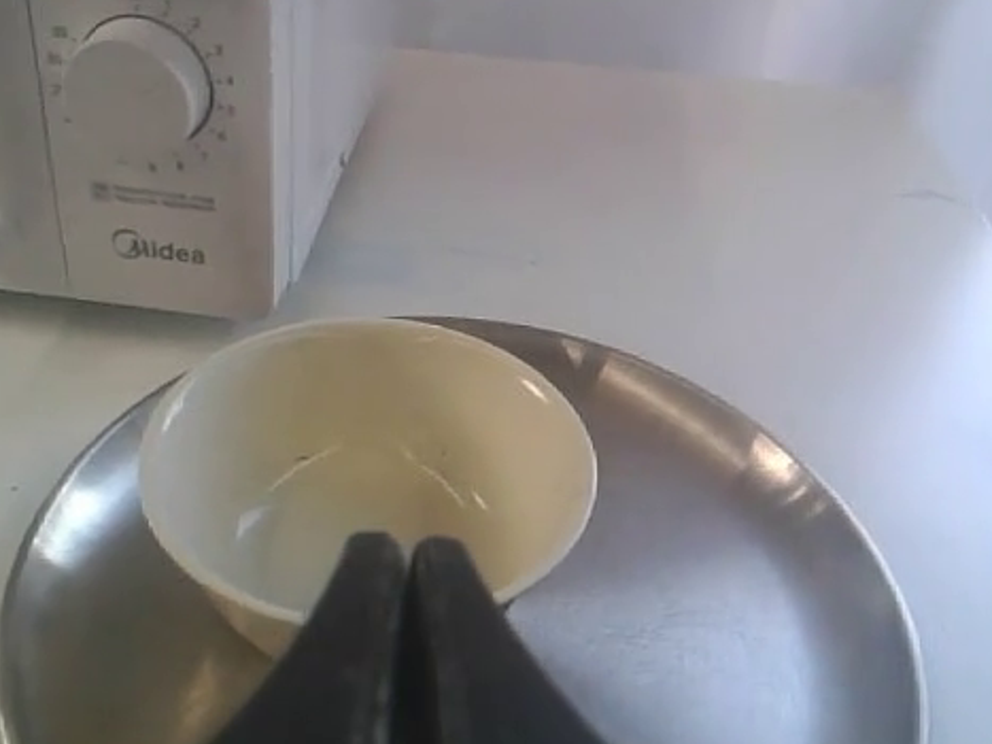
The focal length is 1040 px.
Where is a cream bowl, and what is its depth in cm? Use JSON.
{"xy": [366, 466], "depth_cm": 34.8}
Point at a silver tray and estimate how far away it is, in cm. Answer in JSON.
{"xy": [725, 613], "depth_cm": 32.1}
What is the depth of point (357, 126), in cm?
55.5
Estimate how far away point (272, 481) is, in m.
0.338
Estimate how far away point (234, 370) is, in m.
0.328
